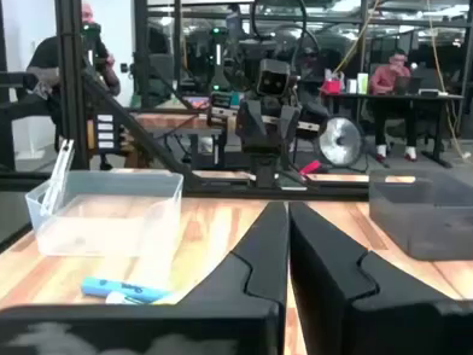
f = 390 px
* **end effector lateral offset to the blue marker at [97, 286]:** 18.9 cm to the left
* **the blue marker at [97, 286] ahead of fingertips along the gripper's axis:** 25.8 cm
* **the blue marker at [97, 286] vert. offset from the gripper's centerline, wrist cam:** 23.2 cm down
